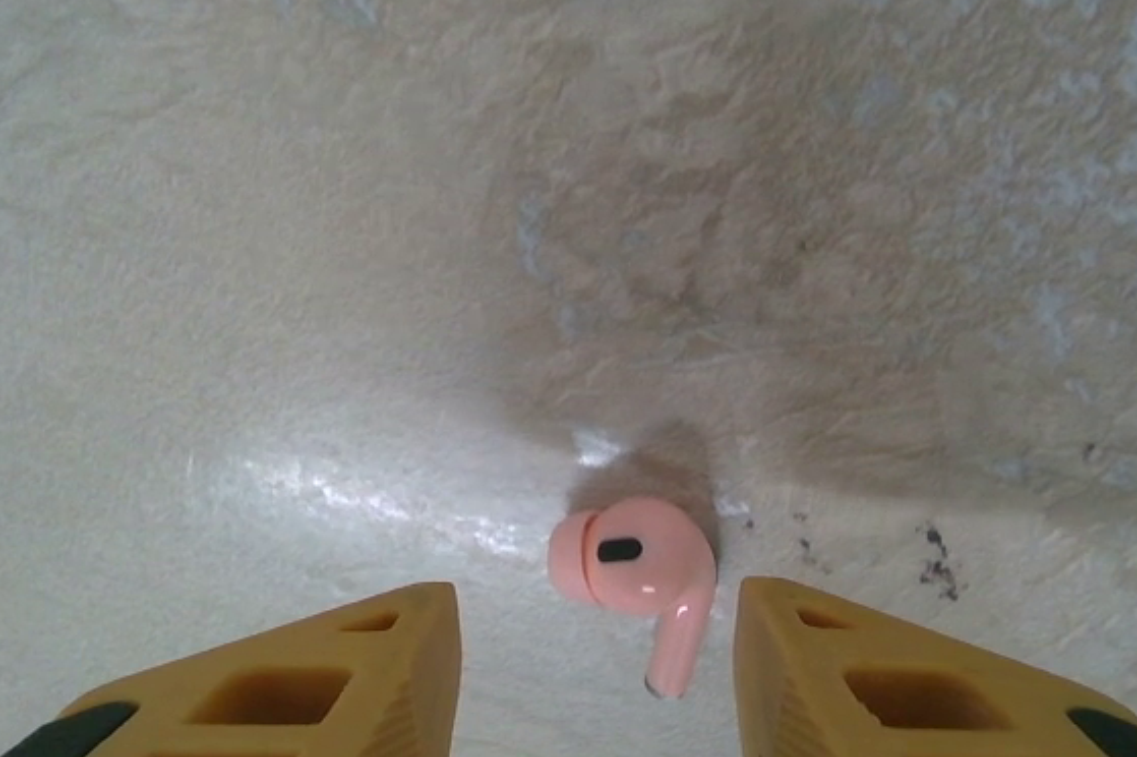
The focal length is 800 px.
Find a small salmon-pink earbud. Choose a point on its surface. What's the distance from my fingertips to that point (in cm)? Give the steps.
Where the fingertips would meet: pixel (599, 617), depth ~ 9.4 cm
Small salmon-pink earbud: pixel (635, 558), depth ~ 10.5 cm
Forward = object depth - fingertip depth = 10.5 - 9.4 = 1.1 cm
Right of the fingertips ~ 0.5 cm
Down from the fingertips ~ -0.4 cm
Distance = sqrt(forward**2 + right**2 + down**2) = sqrt(1.1**2 + 0.5**2 + (-0.4)**2) = 1.3 cm
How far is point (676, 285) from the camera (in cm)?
10.3
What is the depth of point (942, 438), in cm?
10.2
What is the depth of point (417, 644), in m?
0.08
